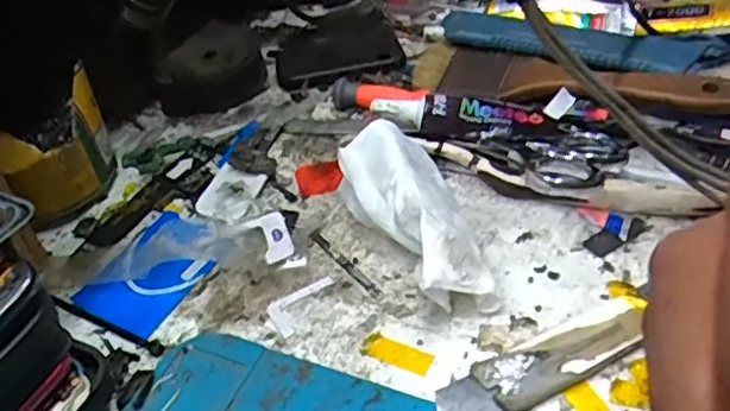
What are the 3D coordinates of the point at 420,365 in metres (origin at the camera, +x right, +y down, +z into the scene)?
(0.020, 0.057, 0.246)

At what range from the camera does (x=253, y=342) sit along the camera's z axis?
0.26m

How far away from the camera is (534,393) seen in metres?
0.23

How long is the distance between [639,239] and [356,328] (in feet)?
0.41

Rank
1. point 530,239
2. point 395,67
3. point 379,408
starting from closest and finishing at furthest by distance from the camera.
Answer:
1. point 379,408
2. point 530,239
3. point 395,67

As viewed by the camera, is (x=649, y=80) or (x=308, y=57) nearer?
(x=649, y=80)

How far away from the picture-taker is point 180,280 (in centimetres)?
28.4

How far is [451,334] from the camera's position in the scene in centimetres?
25.6

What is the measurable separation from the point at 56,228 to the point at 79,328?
0.06m

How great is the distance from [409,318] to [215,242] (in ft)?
0.30

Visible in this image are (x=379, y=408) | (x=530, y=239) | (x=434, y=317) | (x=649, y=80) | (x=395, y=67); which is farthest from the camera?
(x=395, y=67)

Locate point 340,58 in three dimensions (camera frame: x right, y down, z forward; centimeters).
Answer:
(-1.4, -8.5, 39.9)

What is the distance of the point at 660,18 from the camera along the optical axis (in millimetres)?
384

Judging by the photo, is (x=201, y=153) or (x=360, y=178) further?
(x=201, y=153)

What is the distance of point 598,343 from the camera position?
0.795ft

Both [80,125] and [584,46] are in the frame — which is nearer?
[80,125]

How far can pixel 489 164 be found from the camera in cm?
31.1

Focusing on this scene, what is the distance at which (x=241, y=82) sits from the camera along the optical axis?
1.237ft

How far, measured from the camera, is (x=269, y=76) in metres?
0.41

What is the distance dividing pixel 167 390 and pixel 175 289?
49 mm

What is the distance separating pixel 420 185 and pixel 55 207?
0.525ft

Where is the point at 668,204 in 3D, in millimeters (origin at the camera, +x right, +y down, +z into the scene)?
(126, 0, 287)

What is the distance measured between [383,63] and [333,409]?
22.1 cm
